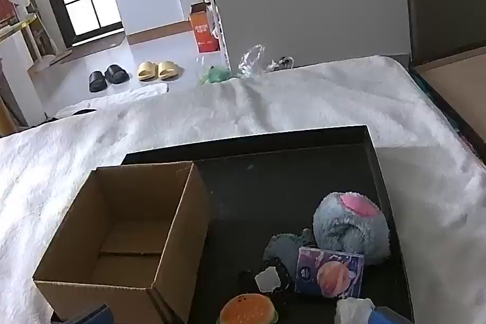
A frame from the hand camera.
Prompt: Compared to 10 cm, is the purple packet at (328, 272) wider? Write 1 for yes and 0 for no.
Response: 0

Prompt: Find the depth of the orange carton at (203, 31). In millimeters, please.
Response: 2159

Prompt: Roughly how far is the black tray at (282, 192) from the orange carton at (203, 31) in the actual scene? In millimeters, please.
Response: 1932

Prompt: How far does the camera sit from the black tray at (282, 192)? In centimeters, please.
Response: 55.6

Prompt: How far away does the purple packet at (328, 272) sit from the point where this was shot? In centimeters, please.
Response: 40.5

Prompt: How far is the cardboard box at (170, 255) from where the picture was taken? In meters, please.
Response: 0.390

